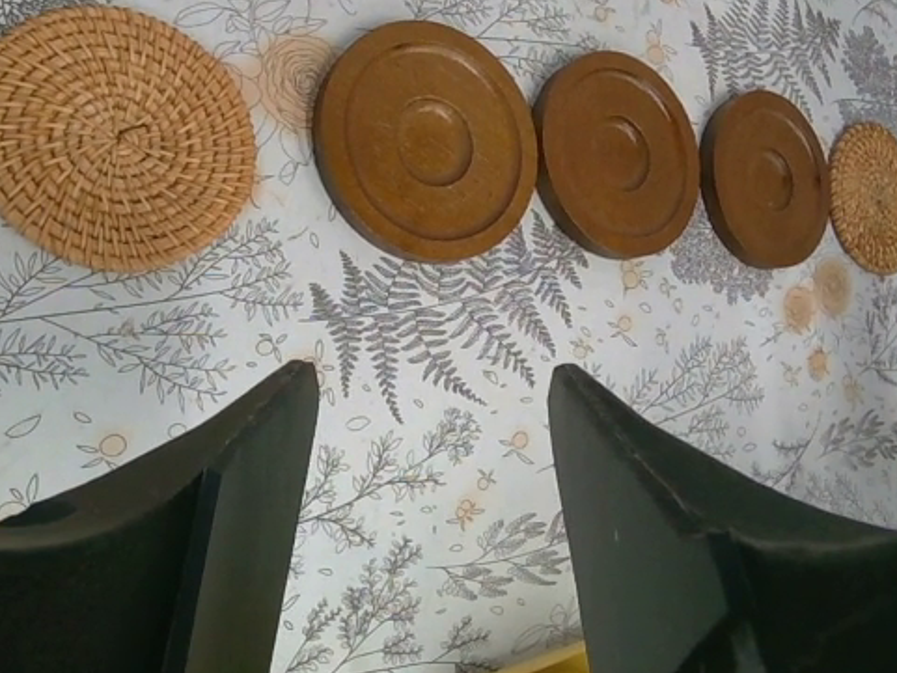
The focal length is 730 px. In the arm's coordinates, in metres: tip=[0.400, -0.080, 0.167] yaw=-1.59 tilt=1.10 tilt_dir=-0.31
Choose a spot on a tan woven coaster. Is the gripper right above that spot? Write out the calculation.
Tan woven coaster: at (105, 135)
Spot straight below the gripper: (237, 383)
Error right in the picture ≈ -0.054 m
Error up in the picture ≈ 0.088 m
Picture right, in the arm's axes = (cos(yaw), sin(yaw)) = (cos(-1.59), sin(-1.59)) = (-0.019, -1.000)
Picture up, in the arm's axes = (-sin(yaw), cos(yaw)) = (1.000, -0.019)
Move = error right · picture right + error up · picture up = -0.054 · (-0.019, -1.000) + 0.088 · (1.000, -0.019) = (0.089, 0.052) m
Target = tip + move = (0.400, -0.080) + (0.089, 0.052) = (0.489, -0.028) m
Length of the move = √(0.089² + 0.052²) = 0.103 m
Lined up (within 0.02 m)? 0.103 ≥ 0.02, so no
